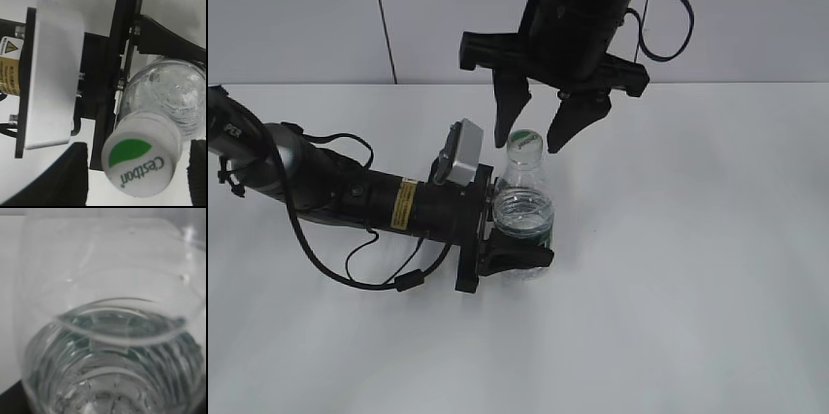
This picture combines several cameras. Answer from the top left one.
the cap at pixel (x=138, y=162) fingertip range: 0.1 cm
